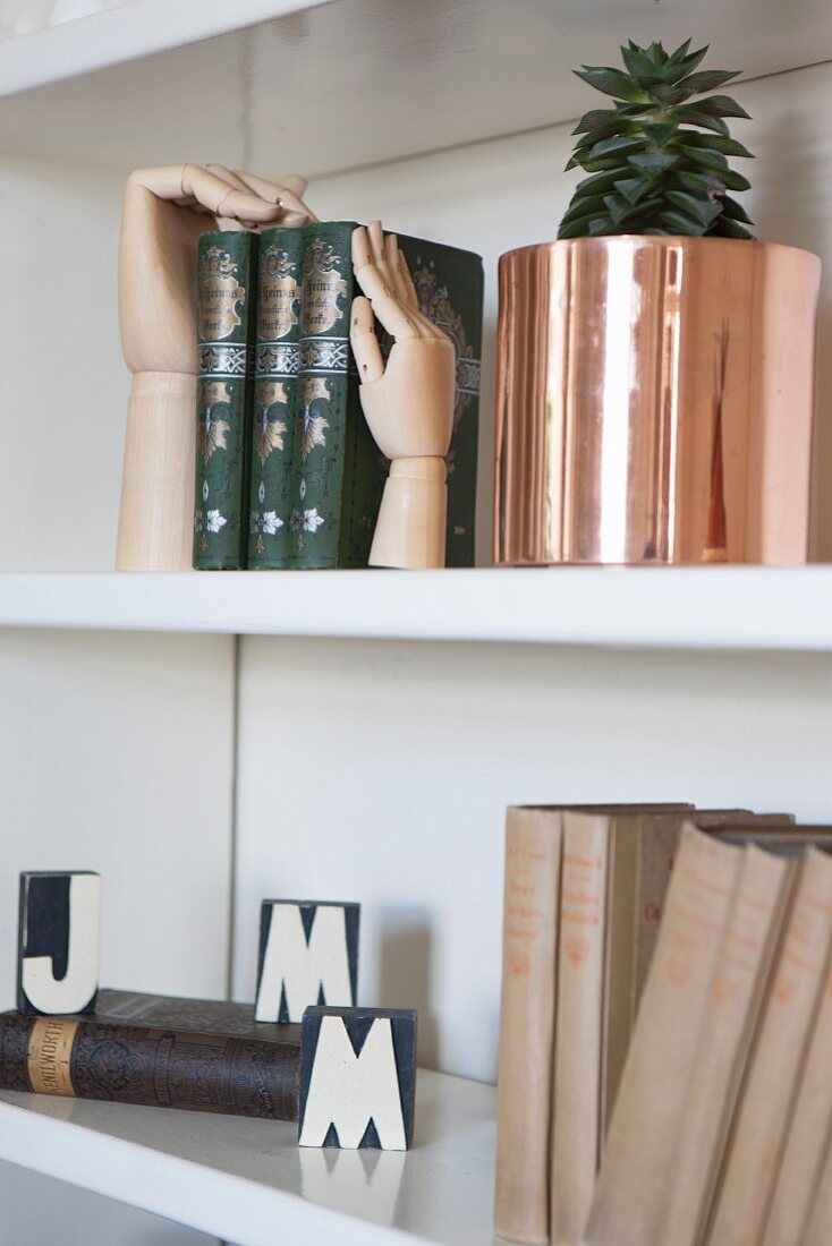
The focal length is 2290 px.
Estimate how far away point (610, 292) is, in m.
1.095
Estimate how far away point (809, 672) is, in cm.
131.2
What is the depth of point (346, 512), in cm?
125.0
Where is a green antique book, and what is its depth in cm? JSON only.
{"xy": [339, 415], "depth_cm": 124.4}
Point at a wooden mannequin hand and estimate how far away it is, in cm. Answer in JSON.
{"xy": [405, 402], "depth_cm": 121.7}
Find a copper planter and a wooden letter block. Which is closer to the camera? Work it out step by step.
Copper planter: pixel (654, 401), depth ≈ 109.0 cm
Wooden letter block: pixel (357, 1078), depth ≈ 125.8 cm
Comparison: 109.0 < 125.8
Closer: copper planter
